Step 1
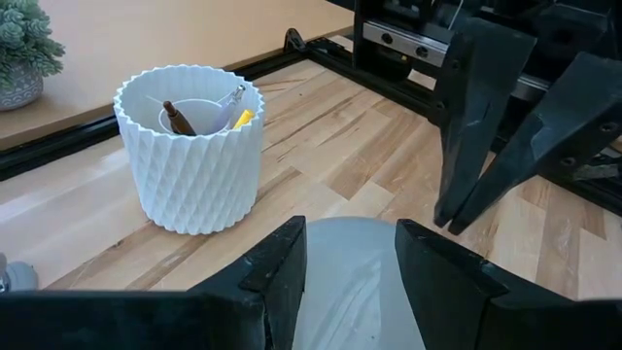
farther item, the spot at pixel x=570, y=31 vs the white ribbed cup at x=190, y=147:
the white ribbed cup at x=190, y=147
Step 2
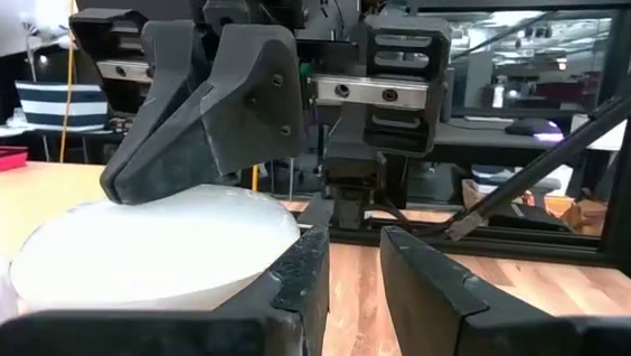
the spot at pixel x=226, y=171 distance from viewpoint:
14.9 cm
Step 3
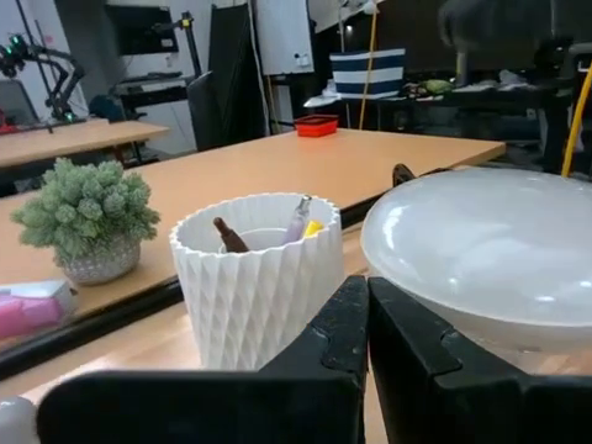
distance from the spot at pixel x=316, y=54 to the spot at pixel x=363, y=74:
176.9 cm
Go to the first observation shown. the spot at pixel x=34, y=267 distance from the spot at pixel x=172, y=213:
11.7 cm
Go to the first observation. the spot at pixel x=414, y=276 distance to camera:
8.7 cm
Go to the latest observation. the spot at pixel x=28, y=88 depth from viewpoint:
308.8 cm
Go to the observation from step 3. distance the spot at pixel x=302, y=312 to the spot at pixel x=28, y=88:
360.9 cm
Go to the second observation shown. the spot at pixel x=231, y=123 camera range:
14.3 cm
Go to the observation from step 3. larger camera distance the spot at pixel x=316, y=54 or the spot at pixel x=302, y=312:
the spot at pixel x=316, y=54
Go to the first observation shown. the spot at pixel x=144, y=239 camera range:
29.4 cm
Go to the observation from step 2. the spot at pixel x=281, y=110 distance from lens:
15.2 cm
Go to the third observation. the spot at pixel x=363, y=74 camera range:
221.9 cm
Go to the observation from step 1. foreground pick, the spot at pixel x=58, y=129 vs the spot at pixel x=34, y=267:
the spot at pixel x=34, y=267
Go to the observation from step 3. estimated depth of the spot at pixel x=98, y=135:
244.1 cm
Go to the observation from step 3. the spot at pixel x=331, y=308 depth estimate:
8.2 cm
